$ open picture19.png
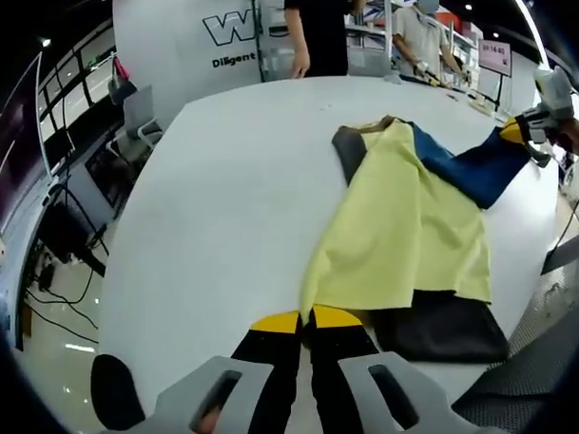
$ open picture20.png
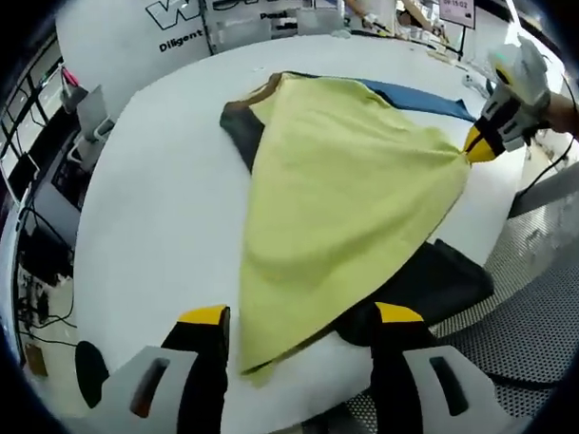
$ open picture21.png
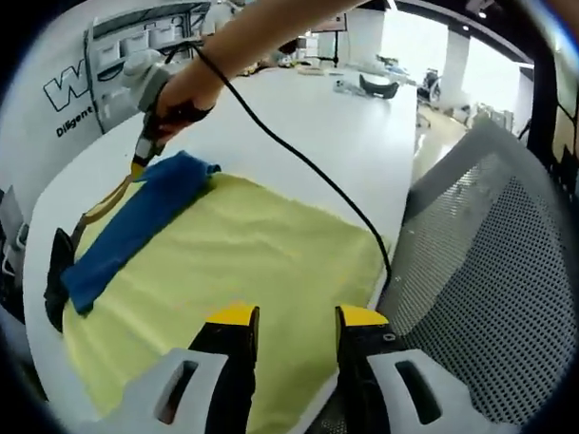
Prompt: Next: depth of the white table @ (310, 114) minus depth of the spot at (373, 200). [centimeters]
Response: Roughly 21.5 centimeters.

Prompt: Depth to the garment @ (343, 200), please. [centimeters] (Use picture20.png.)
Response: Roughly 17.5 centimeters.

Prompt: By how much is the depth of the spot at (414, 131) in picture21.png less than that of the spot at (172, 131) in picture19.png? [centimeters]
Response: 8.3 centimeters.

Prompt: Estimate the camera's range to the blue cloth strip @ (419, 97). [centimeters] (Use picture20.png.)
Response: Roughly 29.4 centimeters.

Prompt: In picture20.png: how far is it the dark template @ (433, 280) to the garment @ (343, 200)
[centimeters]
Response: Roughly 10.7 centimeters.

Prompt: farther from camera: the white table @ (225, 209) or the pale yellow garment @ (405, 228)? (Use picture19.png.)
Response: The white table.

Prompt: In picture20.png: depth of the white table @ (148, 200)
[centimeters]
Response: Roughly 21.0 centimeters.

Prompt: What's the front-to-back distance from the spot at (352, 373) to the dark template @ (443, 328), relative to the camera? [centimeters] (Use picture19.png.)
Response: Roughly 5.5 centimeters.

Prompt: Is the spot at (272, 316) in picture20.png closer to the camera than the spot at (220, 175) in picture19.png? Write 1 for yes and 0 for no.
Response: 1

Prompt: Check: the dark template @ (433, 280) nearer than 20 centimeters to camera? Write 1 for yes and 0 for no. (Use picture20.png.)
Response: 1

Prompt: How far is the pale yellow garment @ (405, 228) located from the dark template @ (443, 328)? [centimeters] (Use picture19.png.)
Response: Roughly 9.4 centimeters.

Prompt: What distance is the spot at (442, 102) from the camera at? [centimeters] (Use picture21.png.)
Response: Roughly 308.3 centimeters.

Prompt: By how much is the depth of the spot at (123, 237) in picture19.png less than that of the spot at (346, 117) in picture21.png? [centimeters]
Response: 22.3 centimeters.

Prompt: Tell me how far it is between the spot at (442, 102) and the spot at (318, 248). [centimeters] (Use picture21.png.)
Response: Roughly 528.6 centimeters.

